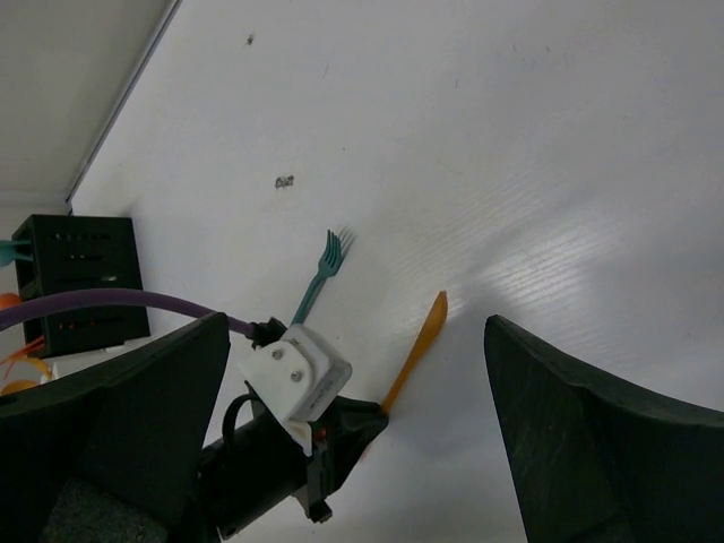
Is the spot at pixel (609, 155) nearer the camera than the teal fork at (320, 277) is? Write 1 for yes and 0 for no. 1
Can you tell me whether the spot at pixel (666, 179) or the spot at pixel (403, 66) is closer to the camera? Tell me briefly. The spot at pixel (666, 179), by the look of it.
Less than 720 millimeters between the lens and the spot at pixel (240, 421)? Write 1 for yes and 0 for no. 1
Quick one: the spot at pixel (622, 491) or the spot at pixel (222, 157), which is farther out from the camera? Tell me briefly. Looks like the spot at pixel (222, 157).
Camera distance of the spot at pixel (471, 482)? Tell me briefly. Depth: 342 millimeters.
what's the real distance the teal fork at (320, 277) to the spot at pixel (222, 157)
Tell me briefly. About 214 millimeters.
